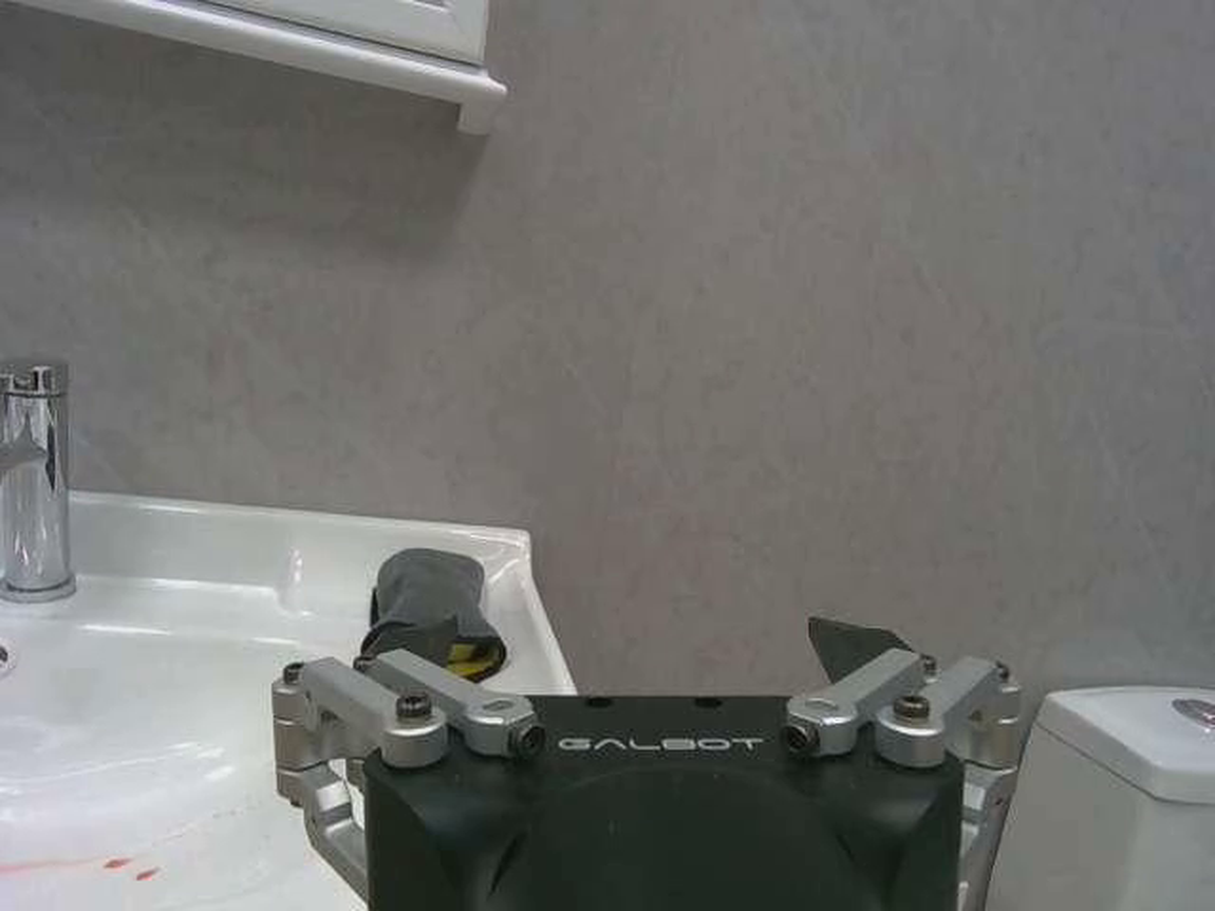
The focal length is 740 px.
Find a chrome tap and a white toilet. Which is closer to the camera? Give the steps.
Chrome tap: at (35, 477), depth ≈ 55.6 cm
White toilet: at (1121, 799), depth ≈ 79.4 cm
Comparison: 55.6 < 79.4
Closer: chrome tap
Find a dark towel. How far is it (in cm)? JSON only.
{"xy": [433, 598], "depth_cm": 57.8}
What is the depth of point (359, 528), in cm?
68.8
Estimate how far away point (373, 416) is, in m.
0.69
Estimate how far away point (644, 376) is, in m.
0.74
